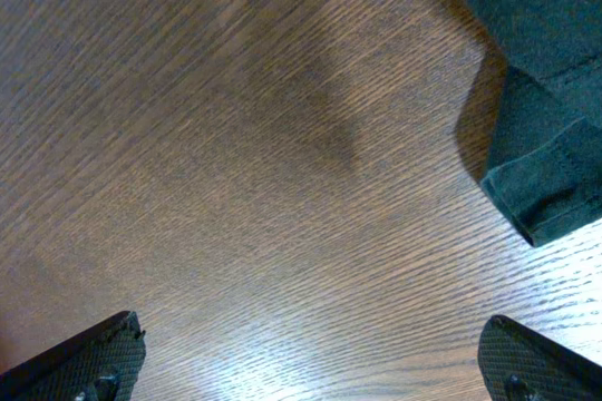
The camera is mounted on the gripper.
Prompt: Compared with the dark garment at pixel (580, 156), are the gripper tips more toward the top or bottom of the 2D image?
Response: bottom

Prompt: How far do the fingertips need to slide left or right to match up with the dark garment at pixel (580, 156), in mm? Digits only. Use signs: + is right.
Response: +92

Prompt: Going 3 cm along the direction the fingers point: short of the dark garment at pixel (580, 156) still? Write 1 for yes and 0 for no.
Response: 1

